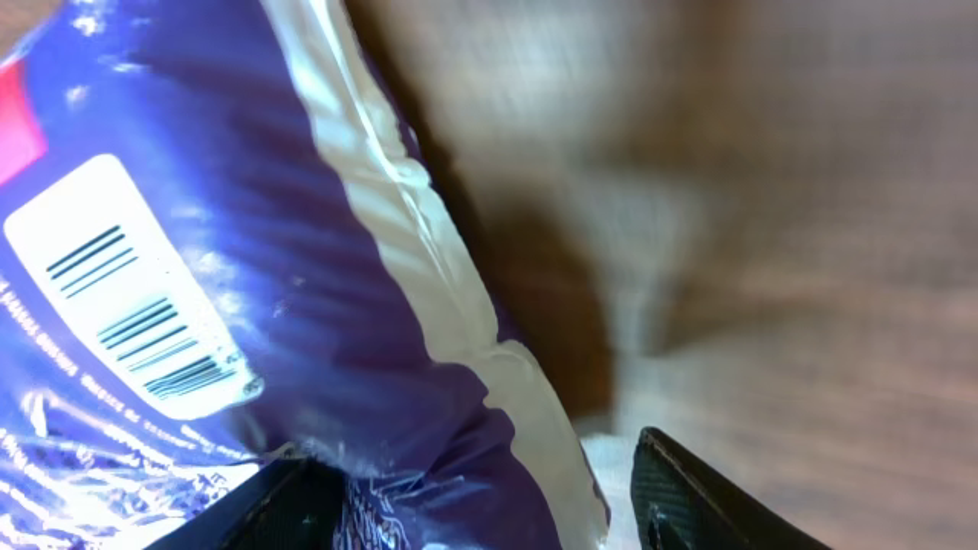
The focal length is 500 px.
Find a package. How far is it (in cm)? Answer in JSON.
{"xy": [249, 315], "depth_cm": 7.8}
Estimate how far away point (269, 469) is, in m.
0.073
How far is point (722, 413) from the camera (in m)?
0.109
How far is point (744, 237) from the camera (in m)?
0.091
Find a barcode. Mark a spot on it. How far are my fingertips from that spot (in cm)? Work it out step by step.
Where the fingertips would meet: at (483, 454), depth ≈ 9.5 cm
Barcode: at (107, 268), depth ≈ 7.6 cm
Forward = object depth − fingertip depth = 7.6 − 9.5 = -1.9 cm
Right of the fingertips ≈ -5.8 cm
Down from the fingertips ≈ -3.6 cm
Total distance = √(forward² + right² + down²) = √((-1.9)² + (-5.8)² + (-3.6)²) = 7.1 cm
